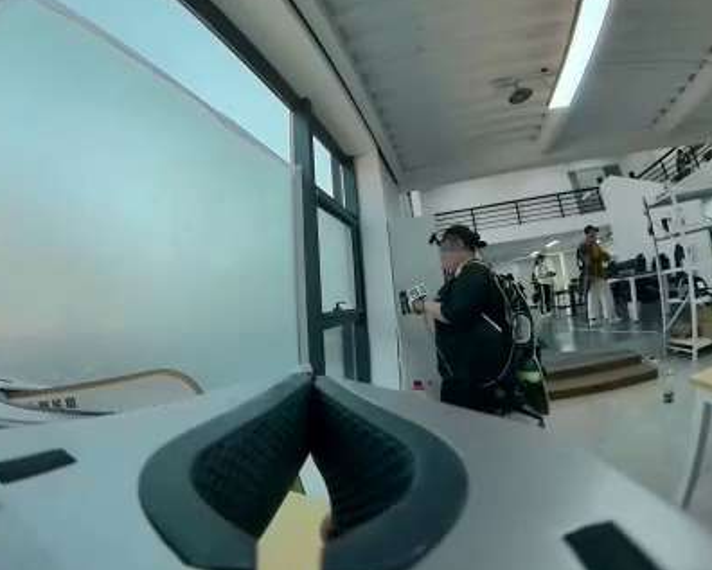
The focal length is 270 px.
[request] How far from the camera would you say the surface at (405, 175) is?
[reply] 349.7 cm
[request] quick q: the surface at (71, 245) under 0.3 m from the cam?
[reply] nope
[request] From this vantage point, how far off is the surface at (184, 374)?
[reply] 76.7 cm
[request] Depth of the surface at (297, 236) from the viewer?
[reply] 150.6 cm
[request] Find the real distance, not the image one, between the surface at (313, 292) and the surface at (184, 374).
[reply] 85.2 cm
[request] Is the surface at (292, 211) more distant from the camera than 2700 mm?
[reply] nope
